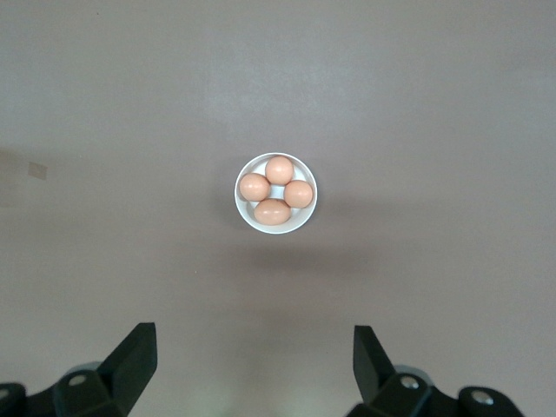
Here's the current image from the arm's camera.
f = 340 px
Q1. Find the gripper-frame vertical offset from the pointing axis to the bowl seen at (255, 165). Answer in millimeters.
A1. Move the gripper 86 millimeters up.

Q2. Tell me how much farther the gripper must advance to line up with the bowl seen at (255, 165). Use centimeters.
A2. Approximately 34.9 centimeters.

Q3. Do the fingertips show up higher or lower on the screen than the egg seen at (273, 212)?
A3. The fingertips are lower in the picture.

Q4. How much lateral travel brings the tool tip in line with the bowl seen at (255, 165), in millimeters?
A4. My estimate is 22 millimeters to the left.

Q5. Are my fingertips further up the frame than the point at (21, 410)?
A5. Yes.

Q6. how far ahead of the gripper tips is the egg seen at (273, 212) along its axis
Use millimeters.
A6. The egg seen at (273, 212) is 330 millimeters ahead.

